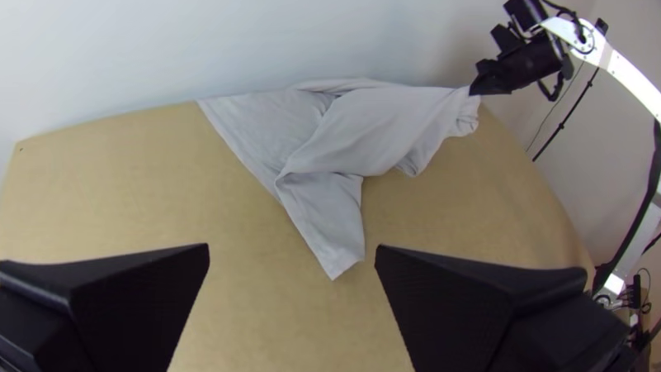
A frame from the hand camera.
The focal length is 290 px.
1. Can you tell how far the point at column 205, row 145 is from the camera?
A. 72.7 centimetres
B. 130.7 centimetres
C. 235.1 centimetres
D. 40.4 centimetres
D
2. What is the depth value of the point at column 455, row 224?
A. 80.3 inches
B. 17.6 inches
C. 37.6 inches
B
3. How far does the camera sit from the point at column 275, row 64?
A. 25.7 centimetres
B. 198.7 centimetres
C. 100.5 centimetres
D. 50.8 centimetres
D
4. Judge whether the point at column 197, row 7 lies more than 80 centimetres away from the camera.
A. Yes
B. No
B
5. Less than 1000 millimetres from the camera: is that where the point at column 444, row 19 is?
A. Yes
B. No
A
